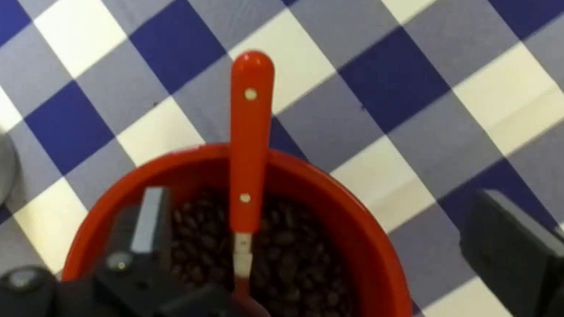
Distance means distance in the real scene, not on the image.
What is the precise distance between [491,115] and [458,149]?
0.92 inches

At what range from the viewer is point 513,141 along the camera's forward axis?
0.289 metres

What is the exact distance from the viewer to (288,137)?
294 millimetres

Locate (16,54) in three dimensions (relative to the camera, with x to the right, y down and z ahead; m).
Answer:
(-0.157, -0.062, 0.299)

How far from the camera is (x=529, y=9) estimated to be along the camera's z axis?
28.5cm

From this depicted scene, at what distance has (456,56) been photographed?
0.945ft

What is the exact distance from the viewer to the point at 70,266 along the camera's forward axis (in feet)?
0.830

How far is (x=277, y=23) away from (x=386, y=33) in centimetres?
5.7

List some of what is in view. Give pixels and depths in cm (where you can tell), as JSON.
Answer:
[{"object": "red-handled spoon", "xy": [249, 184]}, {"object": "red bowl", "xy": [375, 242], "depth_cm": 23.6}]

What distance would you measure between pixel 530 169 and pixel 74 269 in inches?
9.19

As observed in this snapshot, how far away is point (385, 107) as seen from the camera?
291 mm

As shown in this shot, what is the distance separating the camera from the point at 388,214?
29.4 centimetres

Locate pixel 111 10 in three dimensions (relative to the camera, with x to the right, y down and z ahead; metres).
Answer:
(-0.097, -0.085, 0.295)

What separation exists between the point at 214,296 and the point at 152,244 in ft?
0.101

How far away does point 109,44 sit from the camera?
0.296 meters
